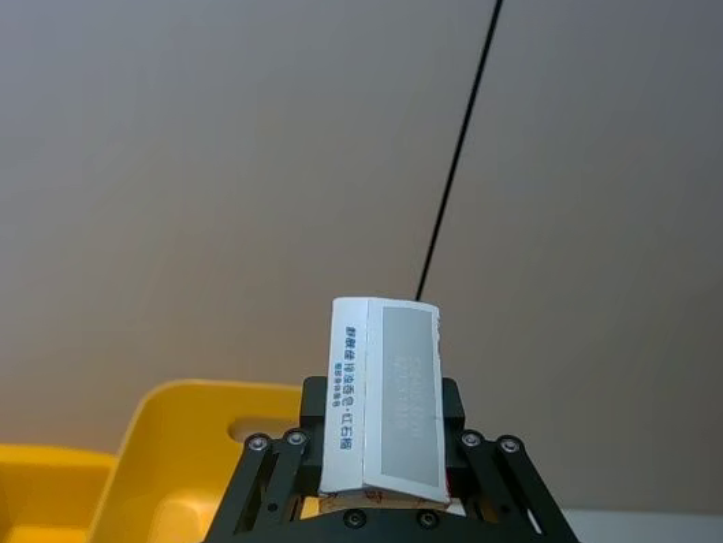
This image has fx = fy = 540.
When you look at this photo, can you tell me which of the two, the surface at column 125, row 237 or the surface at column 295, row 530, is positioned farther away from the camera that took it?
surface at column 125, row 237
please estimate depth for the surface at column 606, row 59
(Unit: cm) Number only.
31.5
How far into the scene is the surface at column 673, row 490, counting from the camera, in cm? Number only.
51.3
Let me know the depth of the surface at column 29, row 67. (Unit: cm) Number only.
28.4
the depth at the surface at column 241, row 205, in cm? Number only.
33.3
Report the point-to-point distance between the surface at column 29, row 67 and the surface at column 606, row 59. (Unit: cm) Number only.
32.0
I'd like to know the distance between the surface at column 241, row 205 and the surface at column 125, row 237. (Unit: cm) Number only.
7.6
